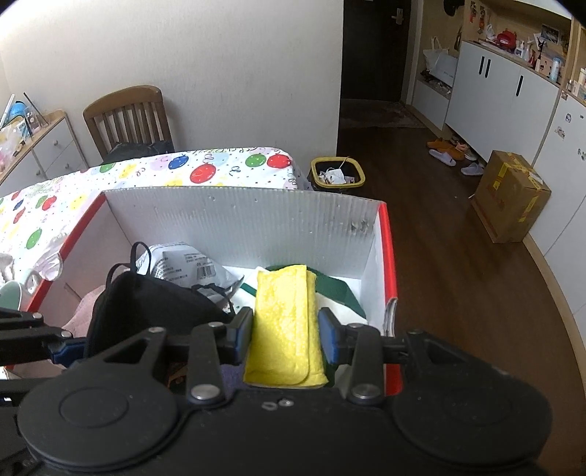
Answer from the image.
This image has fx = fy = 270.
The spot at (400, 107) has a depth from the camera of 236.5 cm.
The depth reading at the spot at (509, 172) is 101.7 cm.
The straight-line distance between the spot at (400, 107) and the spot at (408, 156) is 101.3 cm.
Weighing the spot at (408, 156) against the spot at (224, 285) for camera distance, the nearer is the spot at (224, 285).
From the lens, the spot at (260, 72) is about 91.5 cm away.
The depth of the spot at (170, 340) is 8.5 cm.
